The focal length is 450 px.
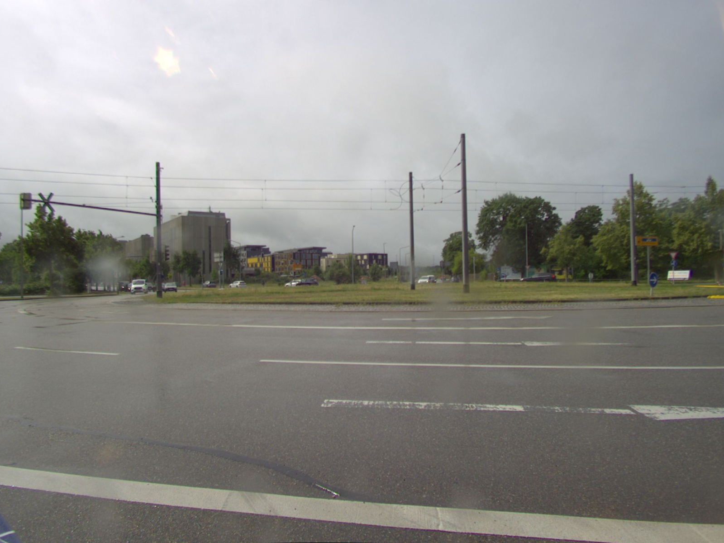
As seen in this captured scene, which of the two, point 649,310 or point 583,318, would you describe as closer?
point 583,318

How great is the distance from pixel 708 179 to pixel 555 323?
2360 inches

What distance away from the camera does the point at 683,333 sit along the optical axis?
404 inches

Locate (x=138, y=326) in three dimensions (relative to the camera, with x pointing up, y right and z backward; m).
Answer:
(-1.59, -6.72, -13.08)

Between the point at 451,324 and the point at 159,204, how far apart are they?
2345 centimetres

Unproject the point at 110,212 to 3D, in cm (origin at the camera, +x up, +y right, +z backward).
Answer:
(359, -1588, -2733)

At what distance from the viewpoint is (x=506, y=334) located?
1028 centimetres

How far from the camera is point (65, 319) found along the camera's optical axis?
16075 millimetres

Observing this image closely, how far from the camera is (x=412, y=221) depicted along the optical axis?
34.1 metres

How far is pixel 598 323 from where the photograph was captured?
11.6m

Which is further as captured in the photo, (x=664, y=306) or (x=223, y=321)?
(x=664, y=306)

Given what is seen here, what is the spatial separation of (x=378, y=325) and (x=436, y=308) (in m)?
5.00

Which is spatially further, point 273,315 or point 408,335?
point 273,315

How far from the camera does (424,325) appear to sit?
38.8ft

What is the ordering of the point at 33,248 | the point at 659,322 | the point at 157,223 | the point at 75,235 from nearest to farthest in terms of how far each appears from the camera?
the point at 659,322 < the point at 157,223 < the point at 33,248 < the point at 75,235

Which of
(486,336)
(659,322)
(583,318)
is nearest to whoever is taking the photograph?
(486,336)

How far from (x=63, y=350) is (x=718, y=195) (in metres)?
66.6

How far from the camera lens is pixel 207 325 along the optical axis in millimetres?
12755

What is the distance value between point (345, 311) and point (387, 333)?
5.41m

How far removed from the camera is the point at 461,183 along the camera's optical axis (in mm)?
25607

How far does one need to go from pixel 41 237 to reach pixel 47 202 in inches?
1105

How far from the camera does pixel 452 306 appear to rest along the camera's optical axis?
16.9 metres

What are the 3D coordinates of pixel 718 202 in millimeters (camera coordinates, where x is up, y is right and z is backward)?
(7638, 40796, -55224)
